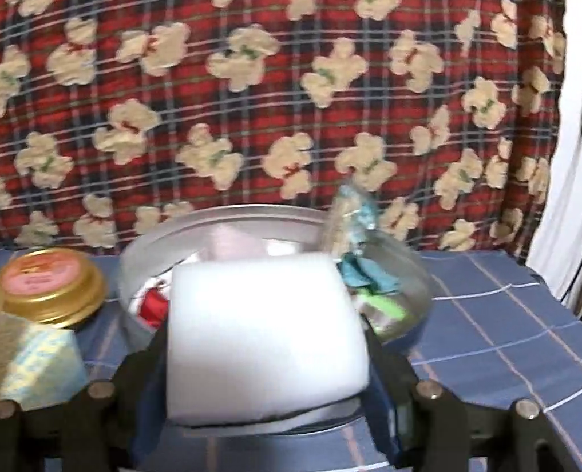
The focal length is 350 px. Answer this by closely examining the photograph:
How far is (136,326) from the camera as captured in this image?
199 mm

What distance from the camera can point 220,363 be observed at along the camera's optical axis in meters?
0.088

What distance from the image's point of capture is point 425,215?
470 millimetres

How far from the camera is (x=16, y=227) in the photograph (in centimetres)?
35.3

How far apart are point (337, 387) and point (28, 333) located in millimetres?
204

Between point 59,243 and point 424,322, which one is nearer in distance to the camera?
point 424,322

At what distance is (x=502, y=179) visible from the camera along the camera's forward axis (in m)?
0.472

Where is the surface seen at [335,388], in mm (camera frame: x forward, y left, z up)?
(86, -12, -40)

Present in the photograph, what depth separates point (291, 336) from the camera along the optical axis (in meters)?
0.095

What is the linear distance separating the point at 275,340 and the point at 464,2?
0.461 meters

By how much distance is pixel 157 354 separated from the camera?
88 mm

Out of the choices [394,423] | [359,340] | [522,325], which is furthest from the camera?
[522,325]

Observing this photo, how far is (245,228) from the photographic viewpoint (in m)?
0.413

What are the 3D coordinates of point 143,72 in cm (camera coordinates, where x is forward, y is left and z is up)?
(31.5, 15.2, 17.2)

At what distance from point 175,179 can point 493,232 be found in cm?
48.5

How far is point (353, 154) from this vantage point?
1.355ft

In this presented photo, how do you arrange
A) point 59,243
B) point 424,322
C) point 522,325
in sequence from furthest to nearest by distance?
point 59,243
point 522,325
point 424,322

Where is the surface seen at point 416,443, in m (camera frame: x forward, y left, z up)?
(0.065, -0.029, -0.046)

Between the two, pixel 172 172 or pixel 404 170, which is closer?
pixel 172 172

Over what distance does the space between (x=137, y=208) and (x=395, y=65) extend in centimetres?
35.5

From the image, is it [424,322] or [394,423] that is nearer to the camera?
[394,423]

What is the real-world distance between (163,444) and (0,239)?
381mm

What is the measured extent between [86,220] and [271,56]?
0.961 ft
